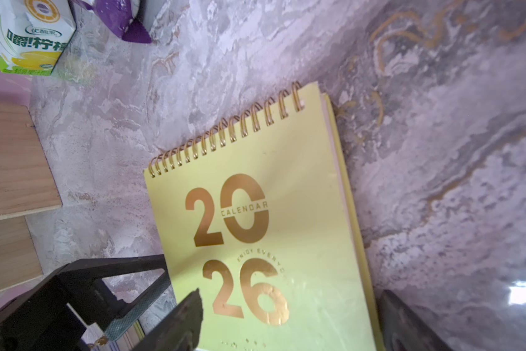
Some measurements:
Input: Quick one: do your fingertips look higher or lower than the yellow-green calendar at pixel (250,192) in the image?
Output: lower
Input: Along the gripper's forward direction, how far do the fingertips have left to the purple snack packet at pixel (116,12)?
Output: 0.112 m
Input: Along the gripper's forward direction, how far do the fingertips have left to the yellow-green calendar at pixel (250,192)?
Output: 0.036 m
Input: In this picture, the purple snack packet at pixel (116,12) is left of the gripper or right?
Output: left
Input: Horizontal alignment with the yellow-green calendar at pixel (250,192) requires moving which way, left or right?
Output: left
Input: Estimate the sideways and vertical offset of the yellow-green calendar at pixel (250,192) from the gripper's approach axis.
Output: left: 0.020 m / up: 0.034 m
